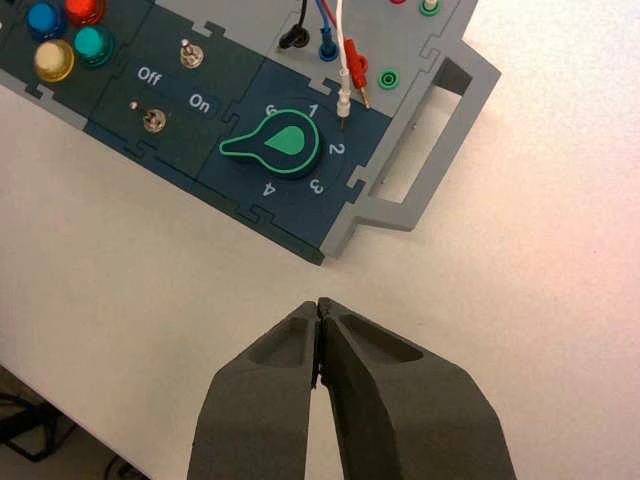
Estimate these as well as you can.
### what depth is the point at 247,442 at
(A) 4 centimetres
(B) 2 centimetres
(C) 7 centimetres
C

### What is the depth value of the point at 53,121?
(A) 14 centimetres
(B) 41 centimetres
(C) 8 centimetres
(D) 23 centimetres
B

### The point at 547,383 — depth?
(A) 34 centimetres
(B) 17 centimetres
A

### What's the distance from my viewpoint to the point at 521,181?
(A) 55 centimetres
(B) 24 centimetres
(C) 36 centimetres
C

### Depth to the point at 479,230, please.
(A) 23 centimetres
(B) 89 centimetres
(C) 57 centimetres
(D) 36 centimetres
D

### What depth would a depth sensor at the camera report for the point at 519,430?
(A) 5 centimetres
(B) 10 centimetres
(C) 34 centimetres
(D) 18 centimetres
C

